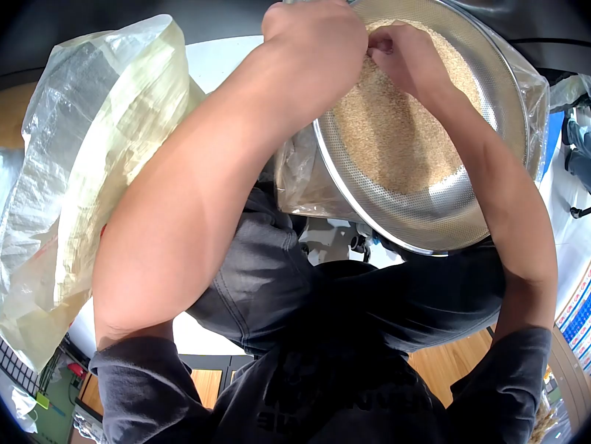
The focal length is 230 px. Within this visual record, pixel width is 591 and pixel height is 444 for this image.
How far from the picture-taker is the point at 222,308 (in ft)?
0.739

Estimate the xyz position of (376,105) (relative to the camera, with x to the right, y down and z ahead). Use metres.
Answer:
(0.111, -0.162, 0.269)

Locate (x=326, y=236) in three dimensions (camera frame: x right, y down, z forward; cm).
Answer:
(9.8, 4.7, 71.6)

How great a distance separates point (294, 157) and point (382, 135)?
12.9 centimetres

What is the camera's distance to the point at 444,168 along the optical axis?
304 mm

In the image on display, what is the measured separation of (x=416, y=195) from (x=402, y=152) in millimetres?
72

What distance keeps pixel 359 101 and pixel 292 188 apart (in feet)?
0.508

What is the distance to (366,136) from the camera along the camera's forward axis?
11.25 inches

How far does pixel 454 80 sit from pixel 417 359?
3.390 ft

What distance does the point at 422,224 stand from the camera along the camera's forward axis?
302 millimetres

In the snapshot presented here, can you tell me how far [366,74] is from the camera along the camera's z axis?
0.259m

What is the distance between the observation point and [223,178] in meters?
0.112

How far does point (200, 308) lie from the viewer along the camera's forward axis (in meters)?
0.220

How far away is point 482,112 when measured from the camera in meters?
0.266

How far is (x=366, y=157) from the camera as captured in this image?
0.297 m

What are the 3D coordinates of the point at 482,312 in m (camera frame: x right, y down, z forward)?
(0.250, 0.121, 0.206)
